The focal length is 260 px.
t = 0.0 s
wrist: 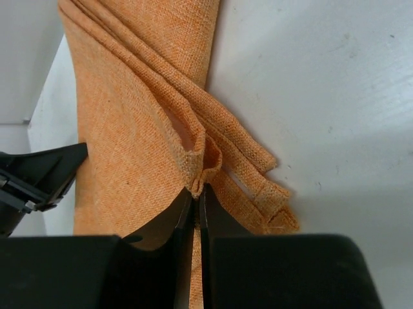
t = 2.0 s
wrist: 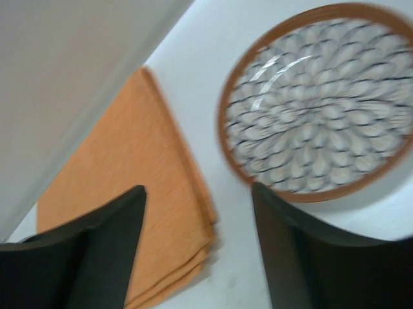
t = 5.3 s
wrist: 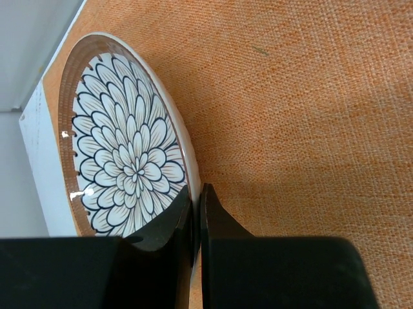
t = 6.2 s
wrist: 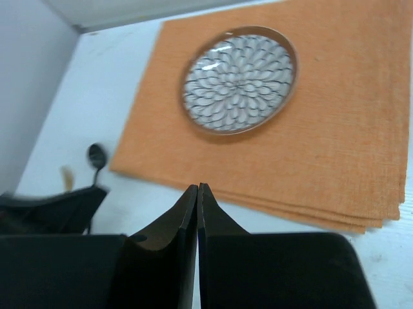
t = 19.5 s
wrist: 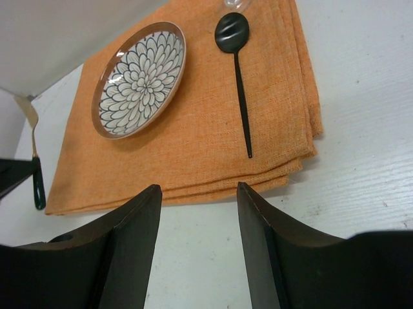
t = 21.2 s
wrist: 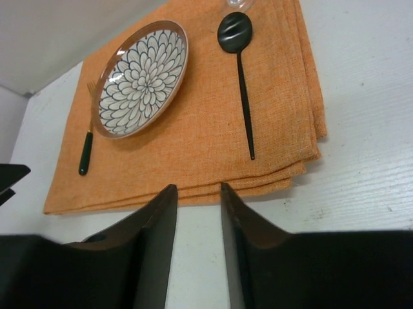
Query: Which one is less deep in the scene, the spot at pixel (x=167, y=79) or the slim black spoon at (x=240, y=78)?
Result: The slim black spoon at (x=240, y=78)
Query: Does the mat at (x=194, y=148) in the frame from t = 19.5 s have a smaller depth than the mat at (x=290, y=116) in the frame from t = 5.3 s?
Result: No
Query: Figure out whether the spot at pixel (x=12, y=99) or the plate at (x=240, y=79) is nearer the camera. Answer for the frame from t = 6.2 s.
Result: The plate at (x=240, y=79)
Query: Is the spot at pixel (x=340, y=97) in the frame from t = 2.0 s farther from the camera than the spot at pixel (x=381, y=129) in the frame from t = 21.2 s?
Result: Yes
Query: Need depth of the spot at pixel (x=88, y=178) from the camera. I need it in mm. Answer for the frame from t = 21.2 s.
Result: 416 mm
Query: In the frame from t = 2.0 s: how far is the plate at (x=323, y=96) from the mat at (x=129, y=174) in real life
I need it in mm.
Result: 319 mm
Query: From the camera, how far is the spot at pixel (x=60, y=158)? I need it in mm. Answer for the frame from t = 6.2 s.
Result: 591 mm
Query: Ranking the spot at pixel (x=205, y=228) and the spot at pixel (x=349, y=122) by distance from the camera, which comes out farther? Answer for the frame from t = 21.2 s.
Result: The spot at pixel (x=205, y=228)
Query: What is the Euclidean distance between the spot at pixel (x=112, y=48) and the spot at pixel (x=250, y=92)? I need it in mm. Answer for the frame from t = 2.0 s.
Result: 324 mm
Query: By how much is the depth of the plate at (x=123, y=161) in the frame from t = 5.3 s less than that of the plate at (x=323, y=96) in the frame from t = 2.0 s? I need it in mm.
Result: 49 mm
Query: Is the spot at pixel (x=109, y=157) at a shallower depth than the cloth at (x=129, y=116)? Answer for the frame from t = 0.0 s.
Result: No
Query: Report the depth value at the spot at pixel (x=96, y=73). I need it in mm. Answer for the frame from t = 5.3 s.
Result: 202 mm
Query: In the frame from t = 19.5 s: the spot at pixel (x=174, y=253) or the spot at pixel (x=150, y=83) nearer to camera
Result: The spot at pixel (x=174, y=253)
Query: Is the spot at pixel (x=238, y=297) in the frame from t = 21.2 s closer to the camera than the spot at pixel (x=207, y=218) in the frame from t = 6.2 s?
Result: Yes
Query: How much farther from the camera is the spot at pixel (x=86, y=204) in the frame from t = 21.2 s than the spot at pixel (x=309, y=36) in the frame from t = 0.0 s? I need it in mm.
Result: 255 mm
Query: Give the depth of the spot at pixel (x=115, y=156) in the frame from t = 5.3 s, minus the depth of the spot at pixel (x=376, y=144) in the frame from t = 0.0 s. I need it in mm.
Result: 117 mm
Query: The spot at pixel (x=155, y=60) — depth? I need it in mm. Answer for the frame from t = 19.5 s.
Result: 427 mm
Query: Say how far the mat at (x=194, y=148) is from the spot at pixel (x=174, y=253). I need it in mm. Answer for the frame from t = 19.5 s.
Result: 128 mm
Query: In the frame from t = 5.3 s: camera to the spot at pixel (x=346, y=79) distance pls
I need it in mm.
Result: 111 mm
